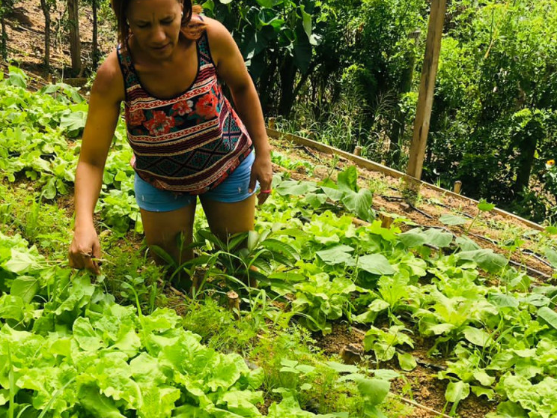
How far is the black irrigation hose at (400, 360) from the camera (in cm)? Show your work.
Opposite edges: (349, 327), (441, 370)
True size ≈ 38.8 cm
Apparent size = sqrt((441 - 349)^2 + (370 - 327)^2) = 102 px
Focal length ≈ 650 px
Depth = focal length * true size / apparent size = 650 * 38.8 / 102 = 247.3 cm
